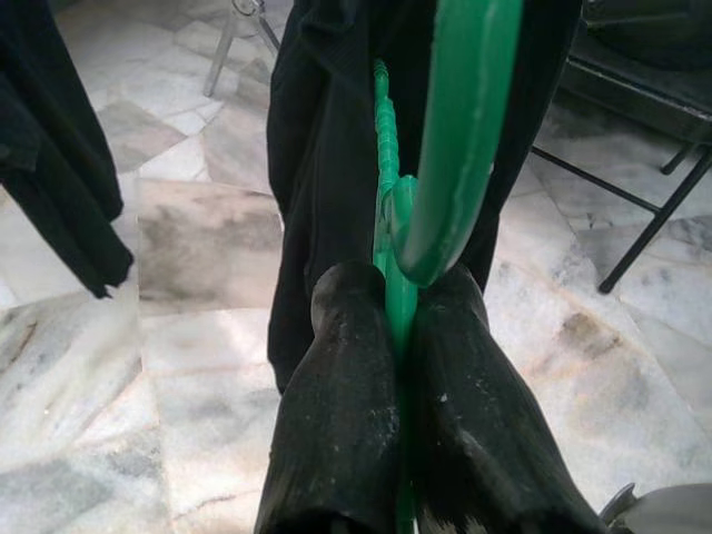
The z-distance from the camera to the spot at (23, 333) is 790 millimetres.
The z-distance from the camera to the spot at (139, 453) is 703 millimetres.
The z-distance from the camera to the spot at (658, 387) is 799 millimetres.
The z-distance from the camera to the spot at (497, 365) is 62 millimetres.
